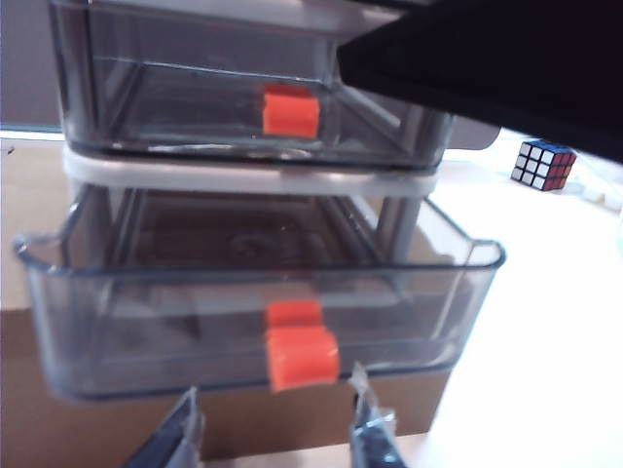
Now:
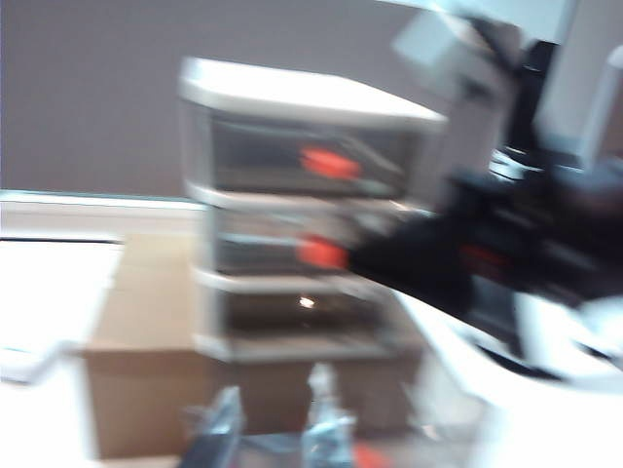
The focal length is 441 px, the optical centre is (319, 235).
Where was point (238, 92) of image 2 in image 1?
out of view
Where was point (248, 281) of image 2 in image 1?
[144, 167]
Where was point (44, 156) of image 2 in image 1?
out of view
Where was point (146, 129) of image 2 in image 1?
hidden
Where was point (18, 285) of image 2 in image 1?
out of view
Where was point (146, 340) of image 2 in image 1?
out of view
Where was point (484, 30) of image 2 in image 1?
moved
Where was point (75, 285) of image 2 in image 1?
out of view
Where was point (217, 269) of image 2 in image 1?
[82, 145]
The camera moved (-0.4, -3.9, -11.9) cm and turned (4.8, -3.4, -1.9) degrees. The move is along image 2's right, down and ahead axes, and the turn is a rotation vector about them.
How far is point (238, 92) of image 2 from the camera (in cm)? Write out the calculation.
In image 1: out of view, so can't triangulate
Depth by eye ~ 22.9 cm
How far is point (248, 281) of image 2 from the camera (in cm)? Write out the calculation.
In image 1: (144, 167)
Lens distortion: small
Without the rotation = (144, 167) rotated by (-4.8, 3.4, 1.9) degrees = (177, 200)
Shift in y = 200 - 281 = -81 px
Pixels from centre = 200 - 235 = -35 px
Depth = (focal length * move down - pixels from centre * move ahead) / shift = (441 * (-3.9) - (-35) * (-11.9)) / (-81) = (-1719.9 - 416.5) / (-81) = -2136.4 / (-81) = 26.4 cm
